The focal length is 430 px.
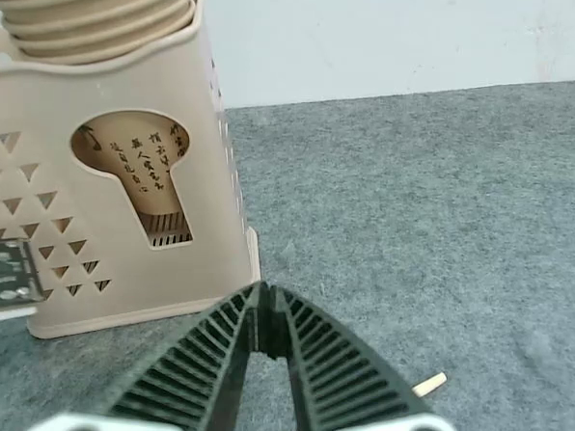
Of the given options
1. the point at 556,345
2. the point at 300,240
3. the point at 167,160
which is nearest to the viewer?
the point at 167,160

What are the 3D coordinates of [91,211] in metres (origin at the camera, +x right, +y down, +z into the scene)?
(-0.091, -0.002, 0.205)

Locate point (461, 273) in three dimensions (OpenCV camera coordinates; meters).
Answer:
(0.105, 0.035, 0.262)

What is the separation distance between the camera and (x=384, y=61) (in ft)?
1.395

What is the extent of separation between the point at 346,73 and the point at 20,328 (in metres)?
0.348

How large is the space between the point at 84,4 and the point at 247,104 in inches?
12.60

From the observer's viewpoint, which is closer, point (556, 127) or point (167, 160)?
point (167, 160)

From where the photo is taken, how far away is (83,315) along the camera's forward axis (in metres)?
0.254

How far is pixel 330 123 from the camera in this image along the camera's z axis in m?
0.416

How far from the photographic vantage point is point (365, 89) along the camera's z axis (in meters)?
0.445

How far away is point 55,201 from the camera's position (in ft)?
0.653

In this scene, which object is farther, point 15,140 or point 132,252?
point 132,252

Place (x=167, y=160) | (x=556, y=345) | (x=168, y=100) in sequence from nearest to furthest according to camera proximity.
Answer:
(x=168, y=100), (x=167, y=160), (x=556, y=345)

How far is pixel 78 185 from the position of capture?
195mm

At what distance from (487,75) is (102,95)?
388 millimetres

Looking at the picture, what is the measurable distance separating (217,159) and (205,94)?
0.104 feet

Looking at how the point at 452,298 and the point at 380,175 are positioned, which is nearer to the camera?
the point at 452,298

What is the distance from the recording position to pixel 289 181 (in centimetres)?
35.2

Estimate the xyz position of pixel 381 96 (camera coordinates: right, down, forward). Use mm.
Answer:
(97, -122, 445)

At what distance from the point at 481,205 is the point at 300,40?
9.13 inches

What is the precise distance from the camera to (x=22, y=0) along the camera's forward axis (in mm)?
145

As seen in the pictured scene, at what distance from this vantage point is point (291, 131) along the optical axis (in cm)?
41.2

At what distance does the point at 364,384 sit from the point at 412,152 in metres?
0.302
